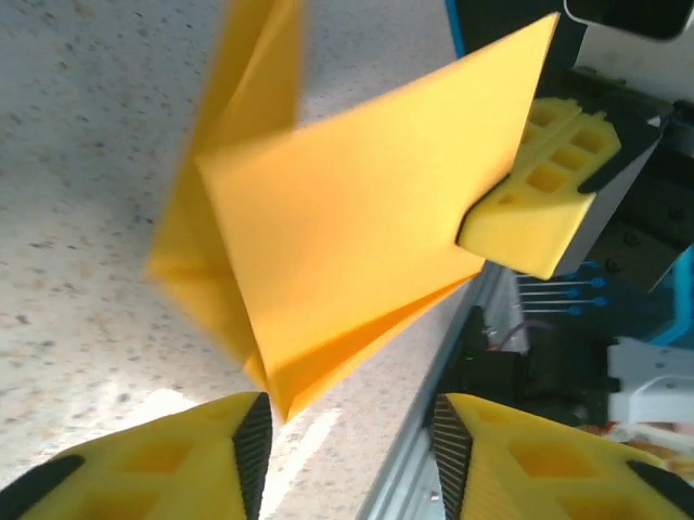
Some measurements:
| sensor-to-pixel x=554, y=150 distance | 13.9 centimetres. |
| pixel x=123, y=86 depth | 17.5 centimetres. |
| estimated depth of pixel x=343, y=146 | 8.3 centimetres. |
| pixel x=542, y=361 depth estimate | 40.1 centimetres. |
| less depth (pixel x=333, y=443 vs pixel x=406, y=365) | Pixel x=333, y=443. |
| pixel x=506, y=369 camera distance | 42.9 centimetres. |
